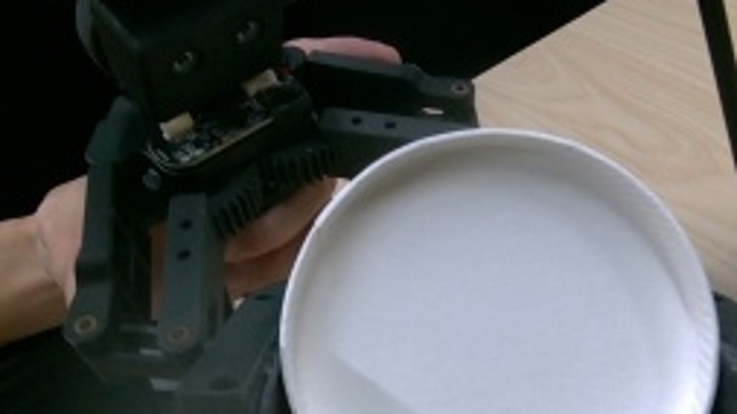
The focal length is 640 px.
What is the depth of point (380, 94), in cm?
19.2
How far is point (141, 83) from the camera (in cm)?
14.9
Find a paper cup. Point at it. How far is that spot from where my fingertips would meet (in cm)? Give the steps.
Where the fingertips would meet: pixel (474, 321), depth ≈ 11.2 cm
Paper cup: pixel (493, 354), depth ≈ 7.9 cm
Ahead = object depth - fingertip depth = 7.9 - 11.2 = -3.3 cm
Right of the fingertips ≈ 0.0 cm
Down from the fingertips ≈ 0.2 cm
Distance = √(ahead² + right² + down²) = √((-3.3)² + 0.0² + 0.2²) = 3.3 cm
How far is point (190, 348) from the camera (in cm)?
13.9
